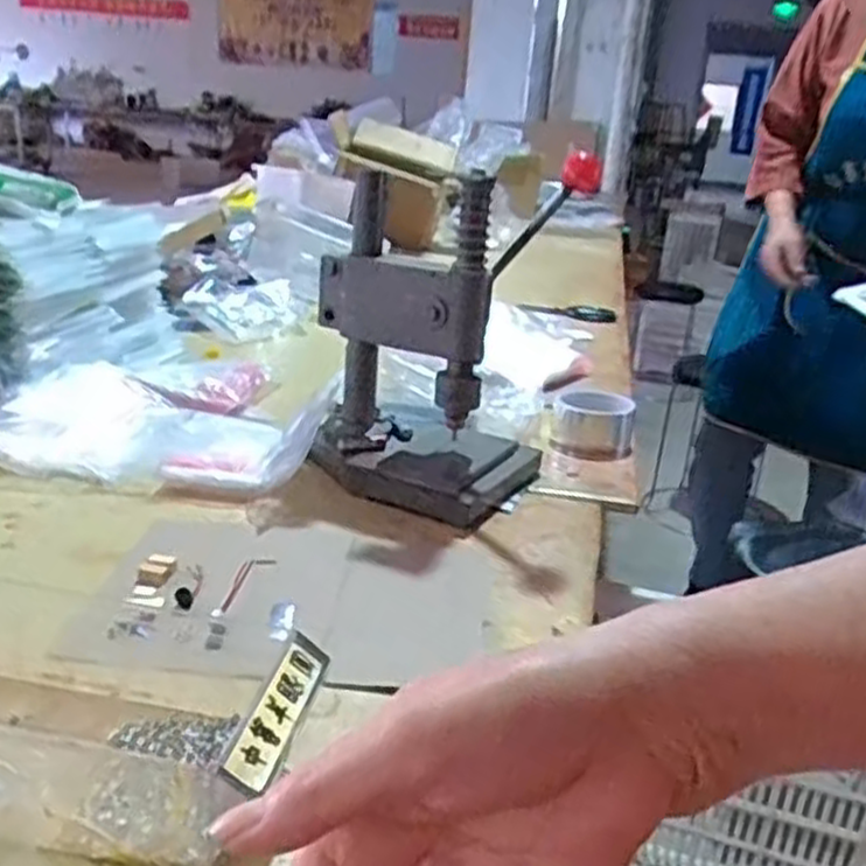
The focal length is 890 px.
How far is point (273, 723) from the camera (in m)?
0.448
